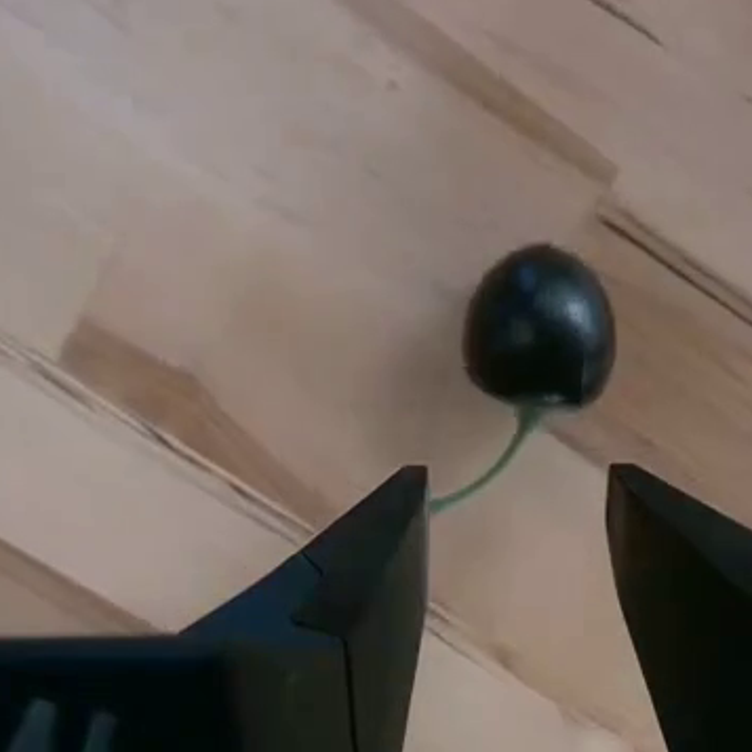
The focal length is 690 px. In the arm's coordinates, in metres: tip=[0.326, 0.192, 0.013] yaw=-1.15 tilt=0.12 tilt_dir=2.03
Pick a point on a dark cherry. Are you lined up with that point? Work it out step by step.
Dark cherry: pixel (542, 325)
Going straight down, the gripper lands at: (529, 439)
Error right in the image ~ 0.002 m
Error up in the image ~ 0.026 m
Image right, in the arm's axes = (cos(yaw), sin(yaw)) = (cos(-1.15), sin(-1.15)) = (0.408, -0.913)
Image up, in the arm's axes = (-sin(yaw), cos(yaw)) = (0.913, 0.408)
Move = error right * image right + error up * image up = 0.002 * (0.408, -0.913) + 0.026 * (0.913, 0.408) = (0.025, 0.009) m
Goal = tip + move = (0.326, 0.192) + (0.025, 0.009) = (0.351, 0.201) m
Length of the move = sqrt(0.025**2 + 0.009**2) = 0.027 m
Lined up (within 0.02 m)? 0.027 >= 0.02, so no
